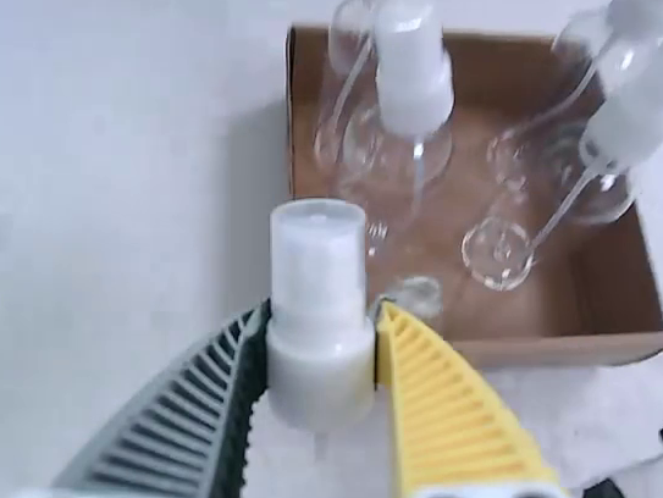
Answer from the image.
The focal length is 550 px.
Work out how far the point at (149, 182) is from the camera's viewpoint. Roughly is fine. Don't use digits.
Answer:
Twenty-nine centimetres
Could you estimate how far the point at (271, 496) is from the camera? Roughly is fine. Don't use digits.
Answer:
Twenty-four centimetres
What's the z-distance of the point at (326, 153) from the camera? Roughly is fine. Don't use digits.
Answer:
Thirty centimetres
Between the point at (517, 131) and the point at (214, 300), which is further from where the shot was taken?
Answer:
The point at (517, 131)
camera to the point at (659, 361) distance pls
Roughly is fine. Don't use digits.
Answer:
Twenty-eight centimetres
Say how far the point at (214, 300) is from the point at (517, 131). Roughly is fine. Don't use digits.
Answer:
Twenty centimetres
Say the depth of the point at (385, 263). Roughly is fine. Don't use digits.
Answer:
Twenty-eight centimetres
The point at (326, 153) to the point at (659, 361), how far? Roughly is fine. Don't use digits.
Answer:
Twenty centimetres
